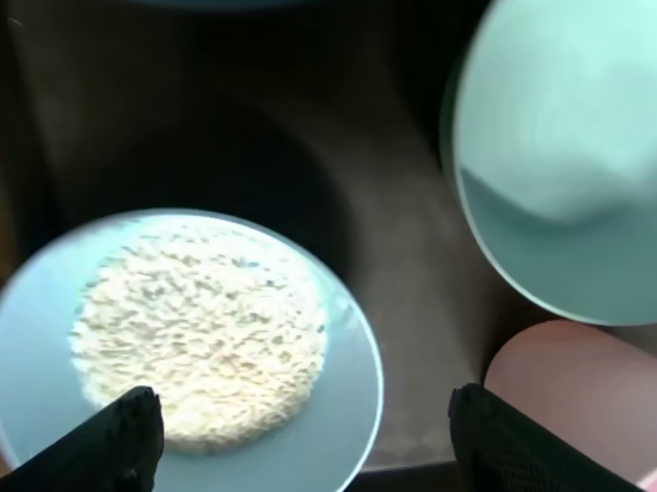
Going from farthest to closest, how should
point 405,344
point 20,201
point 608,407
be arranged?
point 405,344
point 20,201
point 608,407

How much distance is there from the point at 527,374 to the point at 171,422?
0.442 feet

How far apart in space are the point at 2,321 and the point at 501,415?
0.129 metres

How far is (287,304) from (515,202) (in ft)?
0.308

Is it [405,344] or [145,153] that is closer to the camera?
[145,153]

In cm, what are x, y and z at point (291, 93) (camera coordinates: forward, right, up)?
(15.8, -1.3, 5.3)

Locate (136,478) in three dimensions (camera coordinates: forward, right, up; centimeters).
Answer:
(8.5, -3.7, -4.5)

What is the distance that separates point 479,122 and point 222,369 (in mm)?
129

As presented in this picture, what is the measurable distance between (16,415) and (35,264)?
0.180 feet

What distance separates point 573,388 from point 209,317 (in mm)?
127

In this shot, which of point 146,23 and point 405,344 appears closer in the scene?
point 146,23

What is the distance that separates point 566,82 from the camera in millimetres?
162

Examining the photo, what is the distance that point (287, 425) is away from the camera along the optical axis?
18.0cm

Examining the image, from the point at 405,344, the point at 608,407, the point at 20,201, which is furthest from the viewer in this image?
the point at 405,344

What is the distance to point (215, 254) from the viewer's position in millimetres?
168

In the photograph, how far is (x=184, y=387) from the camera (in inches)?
6.72

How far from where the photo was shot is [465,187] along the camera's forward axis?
16.8 centimetres

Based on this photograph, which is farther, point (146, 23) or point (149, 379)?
point (149, 379)

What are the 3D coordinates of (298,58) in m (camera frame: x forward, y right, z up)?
(0.155, -0.011, 0.064)

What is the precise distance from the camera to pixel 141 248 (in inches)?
6.22

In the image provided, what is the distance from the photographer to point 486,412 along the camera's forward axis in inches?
3.25

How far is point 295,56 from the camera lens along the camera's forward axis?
0.507 ft

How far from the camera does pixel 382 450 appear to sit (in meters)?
0.205
